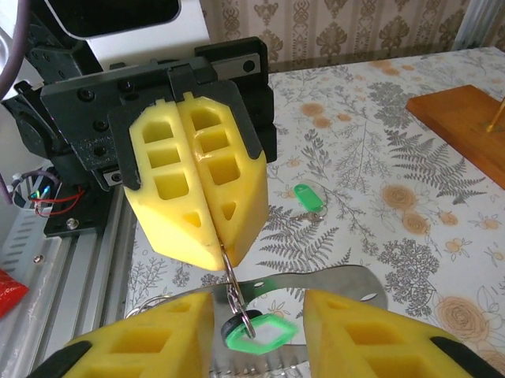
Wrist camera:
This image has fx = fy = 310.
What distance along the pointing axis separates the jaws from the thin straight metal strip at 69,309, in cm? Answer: Moving straight along its axis, the tool tip reaches the level of the thin straight metal strip at 69,309 after 15.6 centimetres.
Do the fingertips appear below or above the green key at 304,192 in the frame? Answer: In the frame, the fingertips are below the green key at 304,192.
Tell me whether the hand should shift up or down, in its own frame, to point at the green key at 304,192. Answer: In the gripper frame, the vertical direction toward the green key at 304,192 is down.
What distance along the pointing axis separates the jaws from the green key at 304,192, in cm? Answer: Moving straight along its axis, the tool tip reaches the level of the green key at 304,192 after 27.8 centimetres.
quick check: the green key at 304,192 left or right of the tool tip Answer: Horizontally, the green key at 304,192 is offset from the gripper to the right.
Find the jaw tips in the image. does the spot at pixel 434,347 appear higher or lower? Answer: In the image, the spot at pixel 434,347 appears lower than the jaw tips.
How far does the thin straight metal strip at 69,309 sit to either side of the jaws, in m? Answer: The left/right gap between the gripper fingers and the thin straight metal strip at 69,309 measures 0.185 metres to the left.
